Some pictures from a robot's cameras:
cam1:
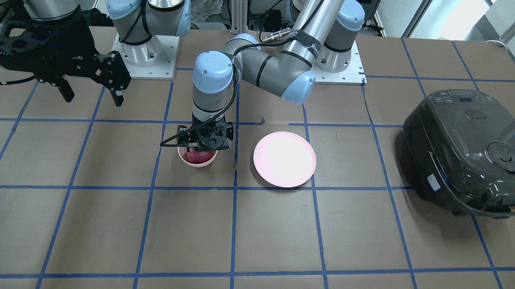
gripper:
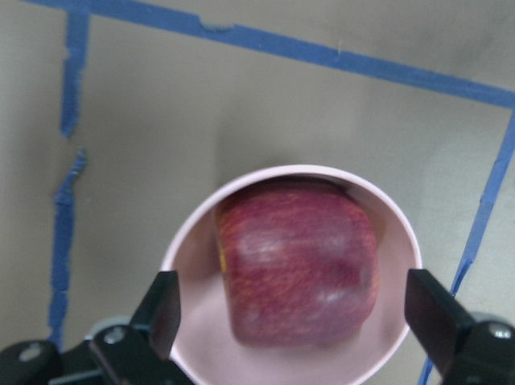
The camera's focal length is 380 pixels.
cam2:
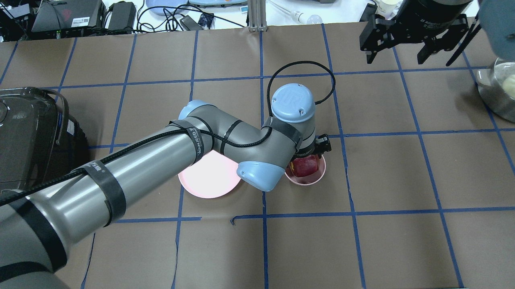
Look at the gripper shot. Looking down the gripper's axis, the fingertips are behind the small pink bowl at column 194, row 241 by 1.6 cm.
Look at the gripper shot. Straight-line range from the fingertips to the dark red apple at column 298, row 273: 0.7 cm.
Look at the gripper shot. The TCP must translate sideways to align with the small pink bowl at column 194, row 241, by 4.4 cm left.
